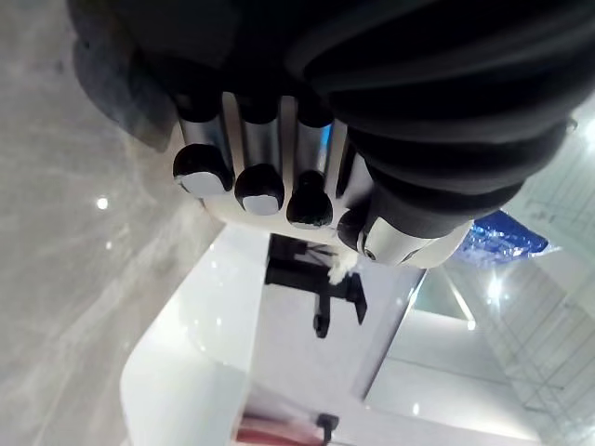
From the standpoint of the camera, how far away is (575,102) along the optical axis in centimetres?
4.4

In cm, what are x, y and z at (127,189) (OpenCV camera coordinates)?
(-7.0, -1.7, 11.1)

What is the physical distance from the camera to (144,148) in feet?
0.38

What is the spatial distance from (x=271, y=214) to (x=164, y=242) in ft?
0.23

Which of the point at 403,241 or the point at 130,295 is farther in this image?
the point at 130,295

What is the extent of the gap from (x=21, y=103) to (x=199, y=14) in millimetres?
47

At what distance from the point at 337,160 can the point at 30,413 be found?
0.444 feet

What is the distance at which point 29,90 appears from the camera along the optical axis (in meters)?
0.07

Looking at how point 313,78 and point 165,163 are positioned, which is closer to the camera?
point 313,78

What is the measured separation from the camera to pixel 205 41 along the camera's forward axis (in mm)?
68

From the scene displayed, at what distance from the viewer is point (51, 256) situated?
0.08m

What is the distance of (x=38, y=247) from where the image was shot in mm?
78

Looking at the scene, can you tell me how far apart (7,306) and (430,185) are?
0.364 feet

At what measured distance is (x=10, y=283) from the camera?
0.237ft

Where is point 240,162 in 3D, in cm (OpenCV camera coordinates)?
(-3.0, -3.3, 13.1)

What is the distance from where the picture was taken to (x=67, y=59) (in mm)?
73

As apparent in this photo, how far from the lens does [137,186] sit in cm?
11.6

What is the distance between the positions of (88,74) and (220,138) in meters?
0.04

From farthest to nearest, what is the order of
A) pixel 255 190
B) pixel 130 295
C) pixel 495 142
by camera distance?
pixel 130 295 > pixel 255 190 > pixel 495 142

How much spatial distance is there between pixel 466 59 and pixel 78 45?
0.10 meters

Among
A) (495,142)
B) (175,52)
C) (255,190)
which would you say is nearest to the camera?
(495,142)

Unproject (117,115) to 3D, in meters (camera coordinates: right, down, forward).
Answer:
(-0.064, -0.040, 0.096)

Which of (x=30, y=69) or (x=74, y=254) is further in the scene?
(x=74, y=254)
